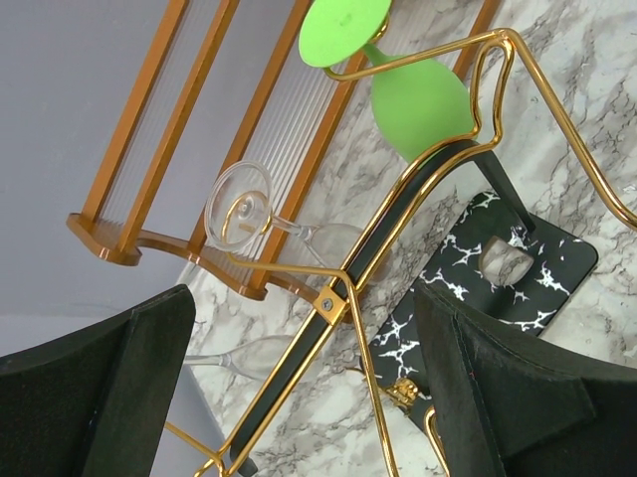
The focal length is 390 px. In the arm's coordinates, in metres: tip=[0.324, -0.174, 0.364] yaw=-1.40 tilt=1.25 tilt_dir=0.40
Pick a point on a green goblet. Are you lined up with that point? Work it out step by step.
Green goblet: at (421, 108)
Going straight down, the gripper lands at: (493, 337)
Gap right in the image ~ 0.008 m, after correcting for the viewing angle (in raw pixels, the point is left of the landing spot)
Gap up in the image ~ 0.167 m
Image right, in the arm's axes = (cos(yaw), sin(yaw)) = (cos(-1.40), sin(-1.40)) = (0.170, -0.985)
Image up, in the arm's axes = (-sin(yaw), cos(yaw)) = (0.985, 0.170)
Move = gap right * image right + gap up * image up = 0.008 * (0.170, -0.985) + 0.167 * (0.985, 0.170) = (0.166, 0.021) m
Target = tip + move = (0.324, -0.174) + (0.166, 0.021) = (0.490, -0.153) m
Length of the move = sqrt(0.166**2 + 0.021**2) = 0.167 m
Lined up (within 0.02 m)? 0.167 >= 0.02, so no
